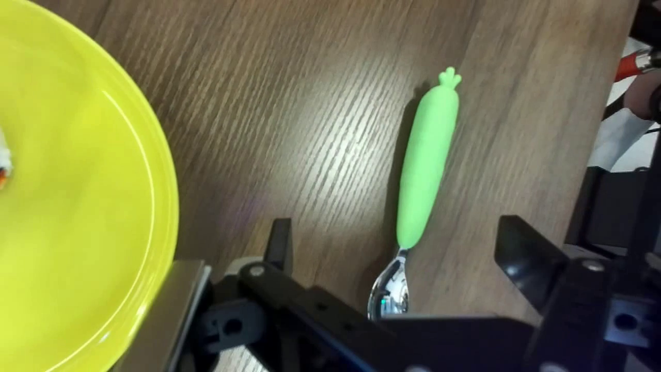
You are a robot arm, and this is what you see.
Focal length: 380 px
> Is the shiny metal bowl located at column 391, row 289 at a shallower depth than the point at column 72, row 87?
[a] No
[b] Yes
a
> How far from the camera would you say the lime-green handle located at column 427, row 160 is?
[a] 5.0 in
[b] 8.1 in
b
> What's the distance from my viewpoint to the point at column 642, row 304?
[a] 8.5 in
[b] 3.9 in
b
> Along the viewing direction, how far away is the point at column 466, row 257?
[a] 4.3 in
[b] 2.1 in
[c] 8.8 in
c
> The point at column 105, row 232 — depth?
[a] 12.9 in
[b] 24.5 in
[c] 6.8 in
c
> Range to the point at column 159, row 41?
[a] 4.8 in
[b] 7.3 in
b
